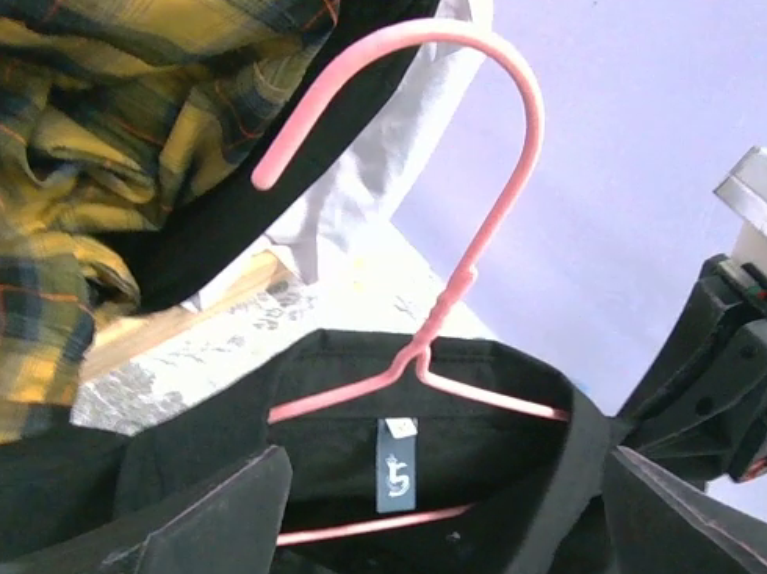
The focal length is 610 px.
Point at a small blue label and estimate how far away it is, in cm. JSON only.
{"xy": [398, 460], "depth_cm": 24.3}
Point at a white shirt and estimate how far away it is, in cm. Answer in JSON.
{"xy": [370, 168], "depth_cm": 60.0}
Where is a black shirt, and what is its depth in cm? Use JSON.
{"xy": [486, 535], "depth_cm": 26.3}
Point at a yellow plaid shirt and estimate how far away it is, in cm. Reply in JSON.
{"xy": [47, 183], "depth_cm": 41.0}
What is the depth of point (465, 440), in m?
0.25
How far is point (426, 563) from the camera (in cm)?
27.4
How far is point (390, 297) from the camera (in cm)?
79.6
